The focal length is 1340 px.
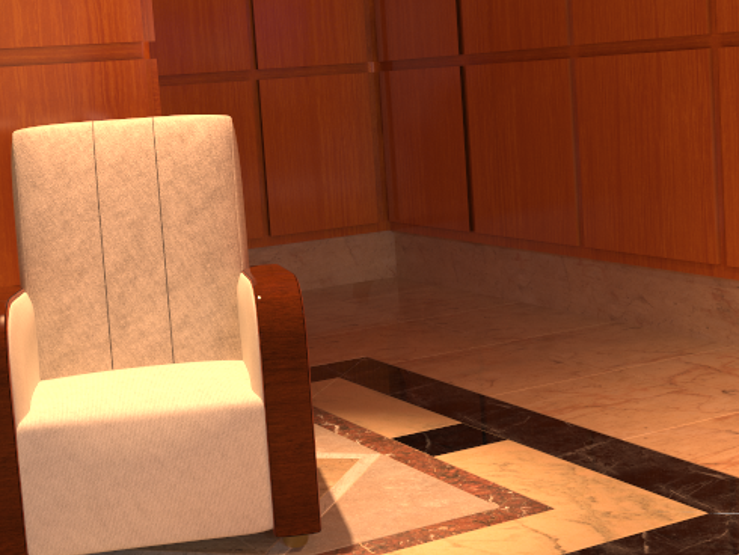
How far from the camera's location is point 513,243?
19.0 ft

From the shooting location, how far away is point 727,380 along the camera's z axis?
13.9ft

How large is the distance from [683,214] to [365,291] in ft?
6.64

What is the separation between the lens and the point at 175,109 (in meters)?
6.13

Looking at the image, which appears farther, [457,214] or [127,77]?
[457,214]

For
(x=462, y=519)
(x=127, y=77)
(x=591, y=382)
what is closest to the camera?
(x=462, y=519)

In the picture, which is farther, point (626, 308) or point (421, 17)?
point (421, 17)

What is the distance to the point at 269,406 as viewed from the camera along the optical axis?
292cm

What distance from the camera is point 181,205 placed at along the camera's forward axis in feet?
10.7

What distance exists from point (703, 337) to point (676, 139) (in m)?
0.72

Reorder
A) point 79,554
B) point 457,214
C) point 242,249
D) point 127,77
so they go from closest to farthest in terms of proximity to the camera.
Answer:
point 79,554 < point 242,249 < point 127,77 < point 457,214

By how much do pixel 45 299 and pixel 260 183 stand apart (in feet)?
10.6

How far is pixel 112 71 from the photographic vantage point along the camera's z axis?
3746mm

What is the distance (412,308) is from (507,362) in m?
1.24

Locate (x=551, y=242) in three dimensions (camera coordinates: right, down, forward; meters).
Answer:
(0.75, -0.15, 5.52)

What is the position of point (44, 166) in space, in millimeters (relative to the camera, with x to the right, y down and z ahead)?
(-784, -268, 3219)

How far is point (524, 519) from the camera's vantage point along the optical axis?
3085 millimetres

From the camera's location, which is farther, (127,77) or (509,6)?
(509,6)

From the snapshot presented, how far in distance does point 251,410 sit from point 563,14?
2862 mm

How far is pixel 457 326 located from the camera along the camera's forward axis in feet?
17.7

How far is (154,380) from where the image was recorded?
3.01 metres

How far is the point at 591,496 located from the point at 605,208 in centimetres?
215

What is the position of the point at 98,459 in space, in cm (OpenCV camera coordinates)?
(-57, 39, 286)
